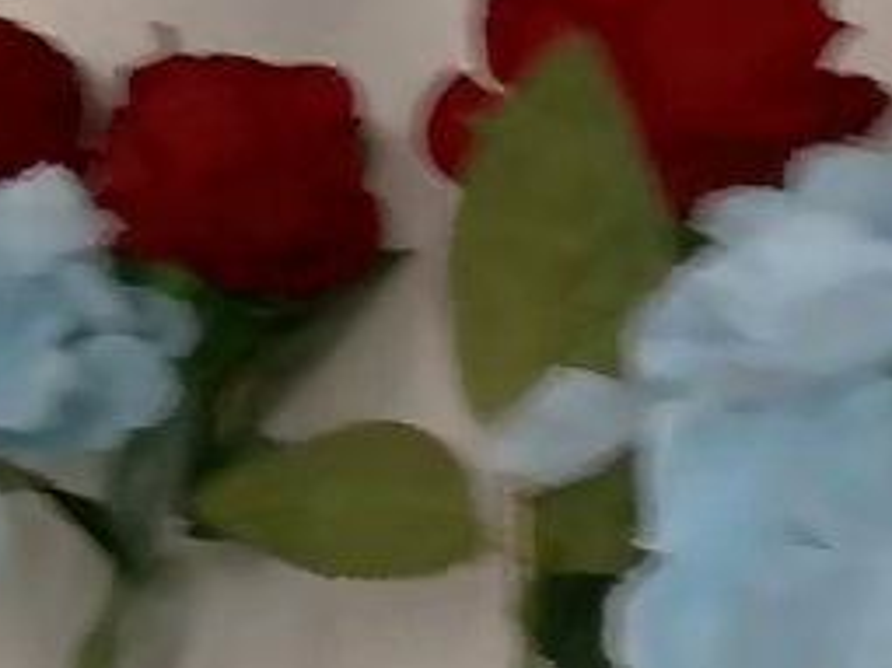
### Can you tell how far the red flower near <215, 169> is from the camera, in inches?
~13.6 inches

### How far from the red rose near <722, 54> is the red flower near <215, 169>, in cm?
~14.6 centimetres

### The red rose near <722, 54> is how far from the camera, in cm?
~26.3 centimetres

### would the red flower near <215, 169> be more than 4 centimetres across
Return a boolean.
true

